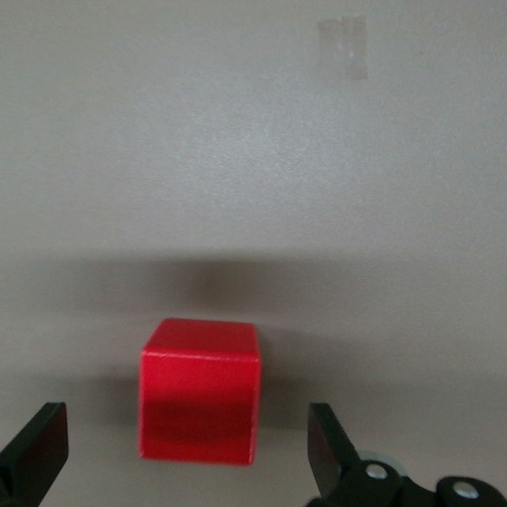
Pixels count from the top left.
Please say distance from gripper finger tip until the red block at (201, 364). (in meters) 0.020 meters
